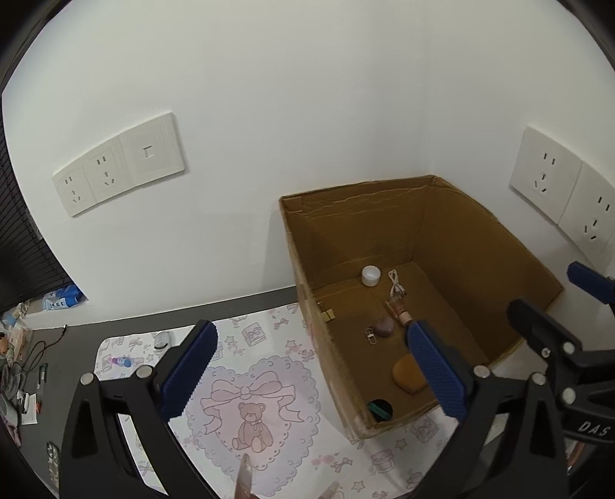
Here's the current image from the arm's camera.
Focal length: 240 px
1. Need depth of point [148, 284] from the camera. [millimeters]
389
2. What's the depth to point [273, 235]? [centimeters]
39.7
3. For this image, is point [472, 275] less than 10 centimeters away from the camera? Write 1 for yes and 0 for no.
0
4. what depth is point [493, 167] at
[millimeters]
240
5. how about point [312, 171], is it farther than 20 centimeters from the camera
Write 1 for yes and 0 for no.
1
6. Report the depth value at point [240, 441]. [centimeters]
26.5
